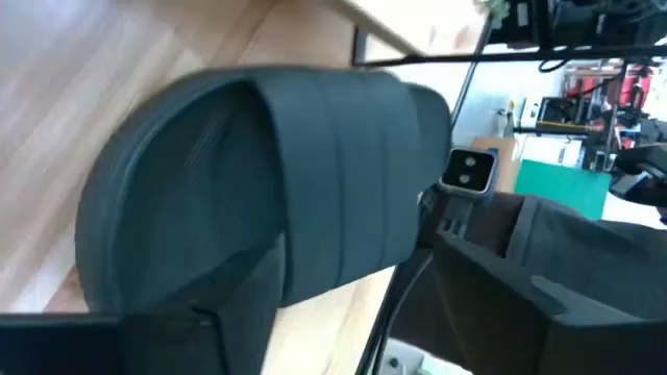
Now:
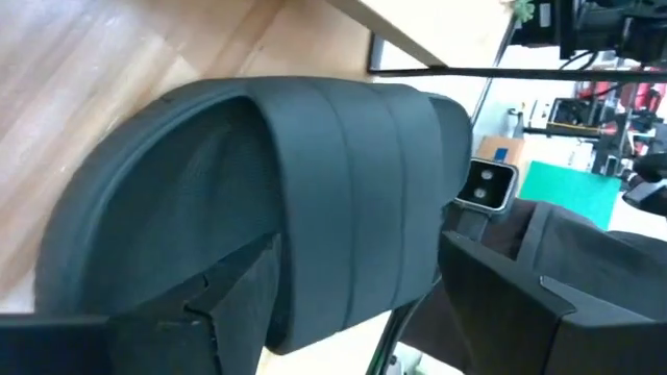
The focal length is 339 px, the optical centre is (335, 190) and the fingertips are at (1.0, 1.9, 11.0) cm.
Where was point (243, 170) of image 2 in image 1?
[245, 145]
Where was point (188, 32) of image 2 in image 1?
[194, 26]
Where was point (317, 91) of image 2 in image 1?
[309, 77]
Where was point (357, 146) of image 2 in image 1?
[346, 128]
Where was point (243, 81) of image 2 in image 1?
[243, 67]
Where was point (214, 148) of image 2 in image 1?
[218, 128]
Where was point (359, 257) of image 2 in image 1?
[349, 232]
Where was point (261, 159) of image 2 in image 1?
[260, 139]
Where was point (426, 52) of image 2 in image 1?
[404, 41]
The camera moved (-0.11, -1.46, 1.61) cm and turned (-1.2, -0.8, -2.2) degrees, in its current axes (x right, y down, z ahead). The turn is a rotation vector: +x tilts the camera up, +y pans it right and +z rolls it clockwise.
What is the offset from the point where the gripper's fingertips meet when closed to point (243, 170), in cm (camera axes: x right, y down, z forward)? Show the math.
Same point in image 1: (245, 145)
Lens distortion: small
Without the rotation = (245, 145) rotated by (1.2, 0.8, 2.2) degrees = (252, 135)
Shift in y = 135 - 170 = -35 px
Pixels from centre = 135 - 190 = -55 px
Depth = (focal length * move down - pixels from centre * move ahead) / shift = (339 * (-1.46) - (-55) * 1.61) / (-35) = (-494.94 - (-88.55)) / (-35) = -406.39 / (-35) = 11.6 cm
Right of the camera = (x - centre x) * depth / focal length = (243 - 335) * 11.6 / 339 = -3.1 cm
Down from the camera = (y - centre y) * depth / focal length = (170 - 190) * 11.6 / 339 = -0.7 cm
From the fingertips = (right, down, depth) - fingertips = (-3.1, -0.7, 11.6) - (1.0, 1.9, 11.0) = (-4.1, -2.6, 0.6) cm
Between the fingers? no
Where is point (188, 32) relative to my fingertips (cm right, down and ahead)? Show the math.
Same point in image 1: (194, 26)
Lens distortion: small
Without the rotation = (194, 26) rotated by (1.2, 0.8, 2.2) degrees = (205, 13)
Shift in y = 13 - 32 = -19 px
Pixels from centre = 13 - 190 = -177 px
Depth = (focal length * move down - pixels from centre * move ahead) / shift = (339 * (-1.46) - (-177) * 1.61) / (-19) = (-494.94 - (-284.97)) / (-19) = -209.97 / (-19) = 11.1 cm
Right of the camera = (x - centre x) * depth / focal length = (188 - 335) * 11.1 / 339 = -4.8 cm
Down from the camera = (y - centre y) * depth / focal length = (32 - 190) * 11.1 / 339 = -5.2 cm
From the fingertips = (right, down, depth) - fingertips = (-4.8, -5.2, 11.1) - (1.0, 1.9, 11.0) = (-5.8, -7.1, 0.1) cm
Between the fingers? no
